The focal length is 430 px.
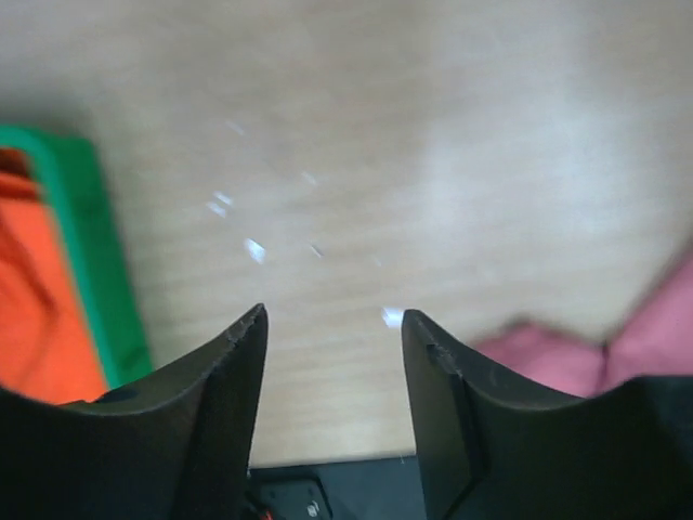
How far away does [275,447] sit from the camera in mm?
409

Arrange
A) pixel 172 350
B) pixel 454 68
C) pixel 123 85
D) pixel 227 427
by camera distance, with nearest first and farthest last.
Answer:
pixel 227 427, pixel 454 68, pixel 123 85, pixel 172 350

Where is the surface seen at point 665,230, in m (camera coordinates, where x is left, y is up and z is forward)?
(-0.216, 0.022, 0.286)

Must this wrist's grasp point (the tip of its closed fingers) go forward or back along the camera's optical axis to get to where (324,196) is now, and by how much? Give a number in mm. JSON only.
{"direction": "forward", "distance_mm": 154}

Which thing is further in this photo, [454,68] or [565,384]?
[565,384]

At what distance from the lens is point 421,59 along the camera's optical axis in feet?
0.856

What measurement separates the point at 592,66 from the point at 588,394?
24.8 centimetres

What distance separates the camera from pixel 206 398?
8.1 cm

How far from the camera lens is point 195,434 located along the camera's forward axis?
75 mm

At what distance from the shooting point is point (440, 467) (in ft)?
0.326

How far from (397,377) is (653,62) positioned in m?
0.279

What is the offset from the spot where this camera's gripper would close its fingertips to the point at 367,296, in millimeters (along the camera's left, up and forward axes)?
(-19, -8, 182)

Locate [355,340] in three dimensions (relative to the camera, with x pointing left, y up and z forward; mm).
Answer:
(-7, -64, 349)

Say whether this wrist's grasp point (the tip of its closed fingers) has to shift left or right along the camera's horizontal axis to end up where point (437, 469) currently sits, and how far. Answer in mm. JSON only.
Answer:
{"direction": "right", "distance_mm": 25}

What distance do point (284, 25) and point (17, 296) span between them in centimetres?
27.8

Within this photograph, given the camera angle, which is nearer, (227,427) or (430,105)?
(227,427)

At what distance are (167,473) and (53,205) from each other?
0.857ft

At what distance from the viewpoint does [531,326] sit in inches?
12.84

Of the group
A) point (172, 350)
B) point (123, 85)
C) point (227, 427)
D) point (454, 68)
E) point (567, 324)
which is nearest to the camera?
point (227, 427)

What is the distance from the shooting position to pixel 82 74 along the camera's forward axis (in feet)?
0.943

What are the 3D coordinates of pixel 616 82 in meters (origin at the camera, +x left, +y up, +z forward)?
(-0.163, 0.109, 0.254)

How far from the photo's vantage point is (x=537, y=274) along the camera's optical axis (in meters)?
0.309

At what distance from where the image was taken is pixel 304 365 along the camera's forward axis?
0.365 meters

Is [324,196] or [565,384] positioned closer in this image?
[324,196]

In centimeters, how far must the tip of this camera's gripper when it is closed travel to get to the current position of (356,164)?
16.6

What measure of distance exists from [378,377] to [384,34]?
0.259 meters
